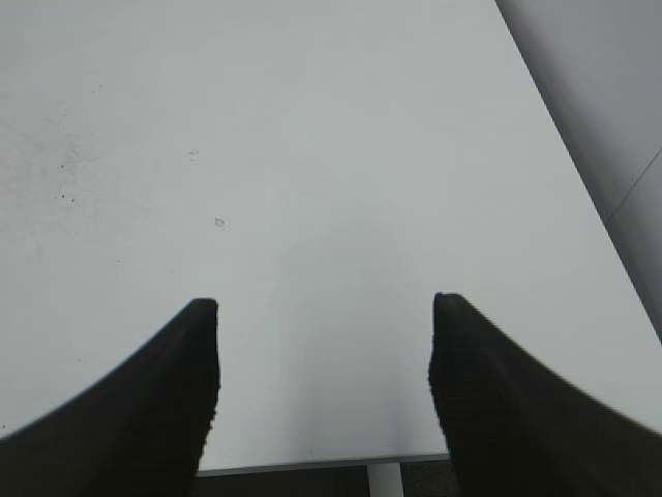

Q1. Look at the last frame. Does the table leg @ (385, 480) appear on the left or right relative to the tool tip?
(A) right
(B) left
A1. A

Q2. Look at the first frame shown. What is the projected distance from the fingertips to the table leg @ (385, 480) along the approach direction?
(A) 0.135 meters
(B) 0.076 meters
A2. A

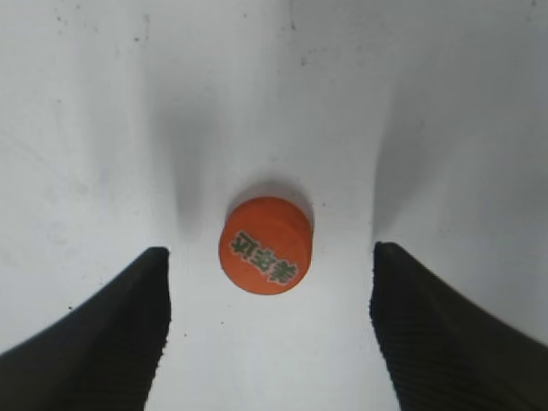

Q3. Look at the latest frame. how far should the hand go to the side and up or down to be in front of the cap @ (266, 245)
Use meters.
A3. left: 0.001 meters, then up: 0.007 meters

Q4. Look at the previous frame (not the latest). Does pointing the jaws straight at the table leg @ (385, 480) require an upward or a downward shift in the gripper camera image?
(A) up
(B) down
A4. B

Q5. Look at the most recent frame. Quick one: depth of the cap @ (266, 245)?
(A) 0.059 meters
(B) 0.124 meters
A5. B

